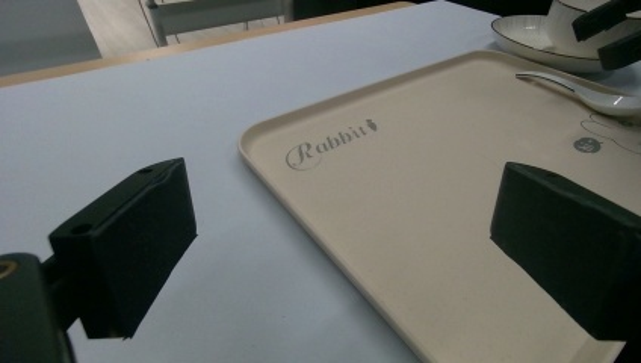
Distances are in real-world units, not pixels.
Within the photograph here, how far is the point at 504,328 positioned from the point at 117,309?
0.576 feet

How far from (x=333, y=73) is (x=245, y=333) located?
1.051ft

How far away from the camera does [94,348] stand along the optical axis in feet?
0.499

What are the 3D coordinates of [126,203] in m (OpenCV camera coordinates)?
(-0.041, 0.005, 0.069)

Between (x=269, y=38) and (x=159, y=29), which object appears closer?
(x=269, y=38)

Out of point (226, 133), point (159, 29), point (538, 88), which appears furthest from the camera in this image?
point (159, 29)

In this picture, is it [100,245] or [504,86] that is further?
[504,86]

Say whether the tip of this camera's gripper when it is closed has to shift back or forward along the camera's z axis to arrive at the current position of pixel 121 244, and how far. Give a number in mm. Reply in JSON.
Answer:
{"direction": "back", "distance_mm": 47}

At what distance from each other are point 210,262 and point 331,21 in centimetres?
54.2

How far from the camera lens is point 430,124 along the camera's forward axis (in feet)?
1.012

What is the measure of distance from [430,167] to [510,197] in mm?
177

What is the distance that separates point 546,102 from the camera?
13.65 inches

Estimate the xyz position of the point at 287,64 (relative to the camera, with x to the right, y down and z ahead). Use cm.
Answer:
(-4.0, -14.9, 41.9)

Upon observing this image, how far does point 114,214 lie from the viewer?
6.5cm

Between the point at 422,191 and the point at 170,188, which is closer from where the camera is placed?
the point at 170,188

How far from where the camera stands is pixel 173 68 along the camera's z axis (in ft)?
1.322

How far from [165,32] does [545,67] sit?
157.9cm

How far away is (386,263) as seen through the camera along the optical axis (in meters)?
0.193

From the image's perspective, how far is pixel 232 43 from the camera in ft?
1.567

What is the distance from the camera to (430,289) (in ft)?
0.595

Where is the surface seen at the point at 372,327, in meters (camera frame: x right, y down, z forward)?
(0.027, 0.075, 0.166)

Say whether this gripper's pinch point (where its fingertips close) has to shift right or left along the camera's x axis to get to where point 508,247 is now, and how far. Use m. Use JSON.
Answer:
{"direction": "right", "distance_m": 0.042}

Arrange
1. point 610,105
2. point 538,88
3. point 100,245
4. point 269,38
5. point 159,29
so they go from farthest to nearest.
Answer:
point 159,29 > point 269,38 > point 538,88 > point 610,105 > point 100,245

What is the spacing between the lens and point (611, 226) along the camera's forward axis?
0.206 feet

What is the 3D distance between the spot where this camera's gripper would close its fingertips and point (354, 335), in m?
0.087

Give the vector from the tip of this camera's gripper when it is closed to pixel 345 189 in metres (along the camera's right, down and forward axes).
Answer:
(0.009, 0.000, 0.129)

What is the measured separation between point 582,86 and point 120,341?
478 millimetres
